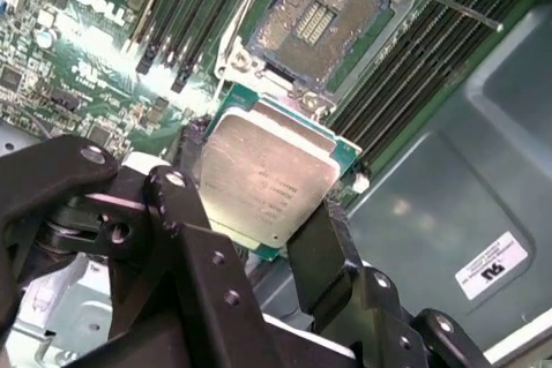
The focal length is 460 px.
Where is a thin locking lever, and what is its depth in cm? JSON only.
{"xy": [456, 2], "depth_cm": 23.0}
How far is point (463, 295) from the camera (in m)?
0.197
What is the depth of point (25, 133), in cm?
28.5
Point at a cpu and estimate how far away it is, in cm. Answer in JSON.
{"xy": [268, 175], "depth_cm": 14.7}
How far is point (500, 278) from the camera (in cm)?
18.5
